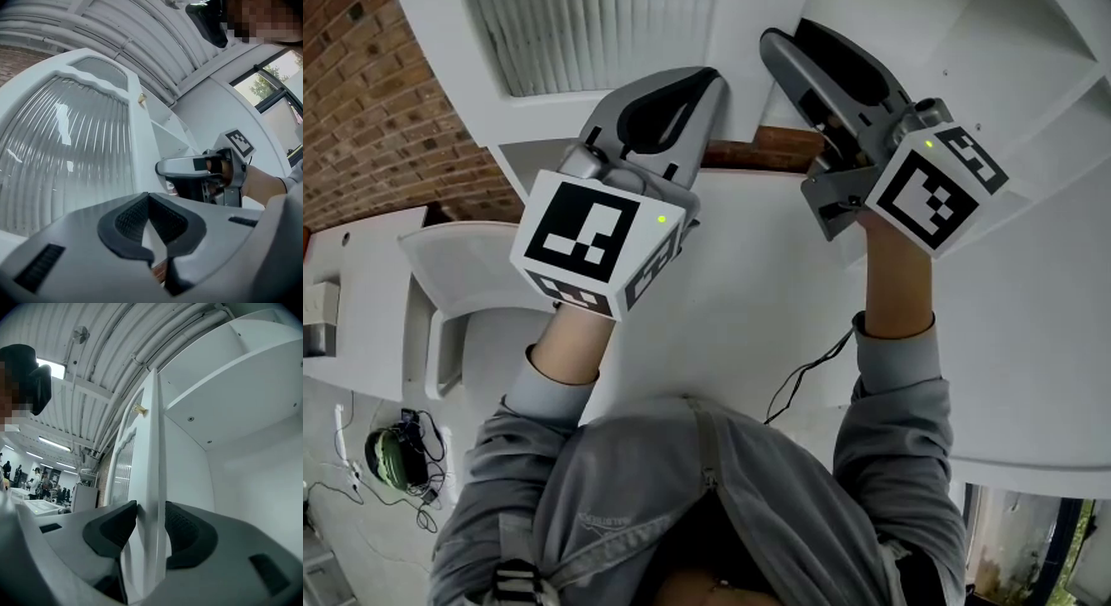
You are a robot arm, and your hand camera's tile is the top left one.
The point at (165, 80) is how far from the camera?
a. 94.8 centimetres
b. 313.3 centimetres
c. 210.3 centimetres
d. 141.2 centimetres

a.

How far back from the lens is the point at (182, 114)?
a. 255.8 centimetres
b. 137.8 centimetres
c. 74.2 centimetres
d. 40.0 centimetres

b.

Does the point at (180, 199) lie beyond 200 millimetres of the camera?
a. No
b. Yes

a.

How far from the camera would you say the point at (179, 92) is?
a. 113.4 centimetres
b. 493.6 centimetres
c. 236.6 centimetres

a.

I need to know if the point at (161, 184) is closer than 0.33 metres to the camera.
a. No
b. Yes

b.

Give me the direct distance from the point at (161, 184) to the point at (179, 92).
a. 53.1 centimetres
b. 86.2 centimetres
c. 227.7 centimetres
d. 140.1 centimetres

d.

